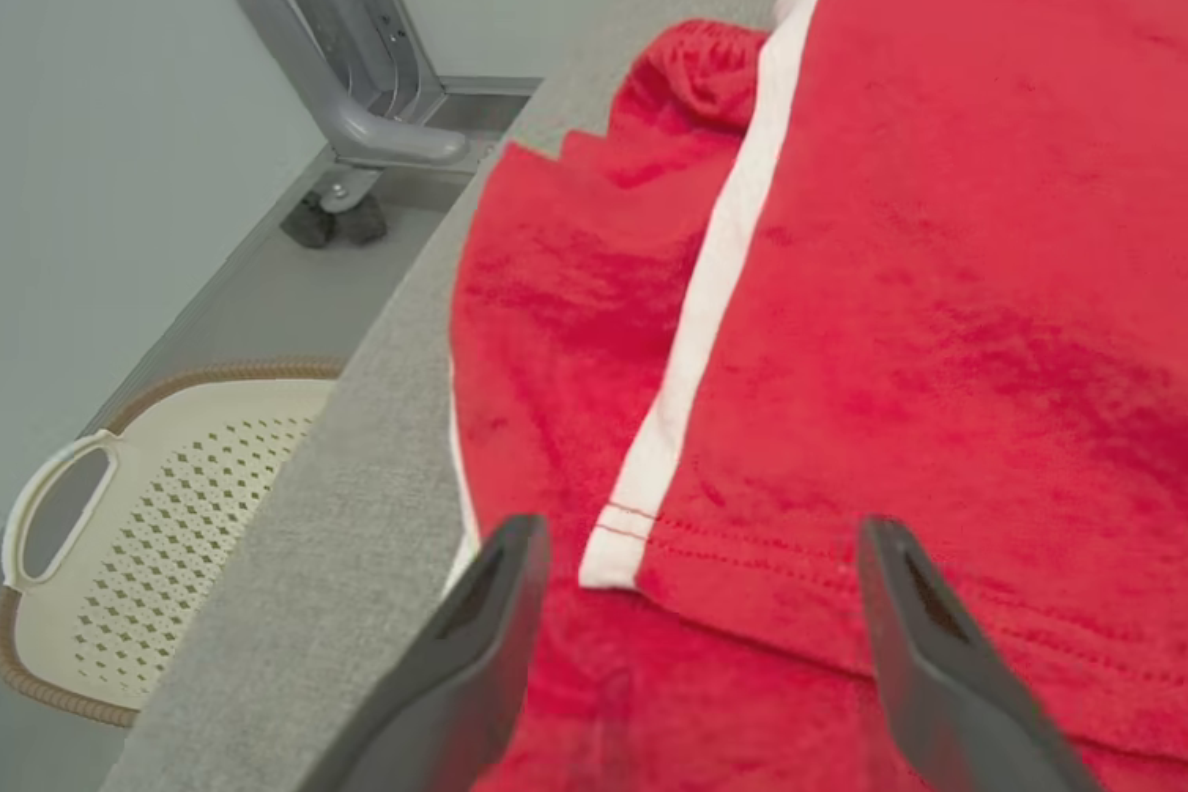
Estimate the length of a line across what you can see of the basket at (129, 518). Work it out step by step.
Actual span ~ 23.7 cm
Endpoints: (24, 695), (221, 367)
Span in the image = sqrt((221 - 24)**2 + (695 - 367)**2) = 383 px
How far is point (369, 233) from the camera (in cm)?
83.0
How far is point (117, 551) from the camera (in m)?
0.532
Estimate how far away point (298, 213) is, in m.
0.796
